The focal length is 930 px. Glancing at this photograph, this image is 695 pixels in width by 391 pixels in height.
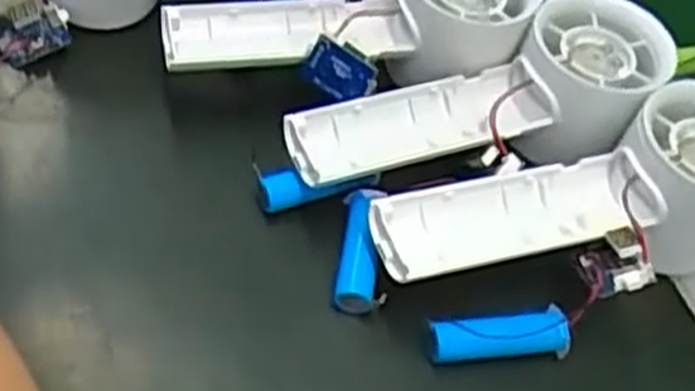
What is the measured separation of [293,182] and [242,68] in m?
0.060

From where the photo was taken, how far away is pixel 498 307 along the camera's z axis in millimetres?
352

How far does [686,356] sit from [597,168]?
0.251 ft

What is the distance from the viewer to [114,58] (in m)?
0.415

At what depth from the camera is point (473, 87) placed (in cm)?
39.9

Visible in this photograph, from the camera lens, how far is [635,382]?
357 mm

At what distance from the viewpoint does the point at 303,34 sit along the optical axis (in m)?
0.401

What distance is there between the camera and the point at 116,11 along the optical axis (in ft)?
1.394

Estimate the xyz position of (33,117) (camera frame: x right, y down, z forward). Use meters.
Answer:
(-0.135, -0.033, 0.389)

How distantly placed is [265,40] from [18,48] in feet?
0.353

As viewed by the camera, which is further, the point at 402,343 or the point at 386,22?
the point at 386,22

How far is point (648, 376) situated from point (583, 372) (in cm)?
2.3

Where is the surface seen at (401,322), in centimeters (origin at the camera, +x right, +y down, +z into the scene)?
(1.9, 4.6, 34.6)

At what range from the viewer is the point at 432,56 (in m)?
0.394

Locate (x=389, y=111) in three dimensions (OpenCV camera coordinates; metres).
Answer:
(0.016, -0.034, 0.383)

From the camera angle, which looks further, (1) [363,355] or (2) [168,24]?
(2) [168,24]

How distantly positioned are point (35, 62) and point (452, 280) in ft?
0.660

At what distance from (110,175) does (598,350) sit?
20.9cm

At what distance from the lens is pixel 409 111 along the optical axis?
1.271 ft

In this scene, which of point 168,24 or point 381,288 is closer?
point 381,288

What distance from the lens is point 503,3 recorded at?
401mm
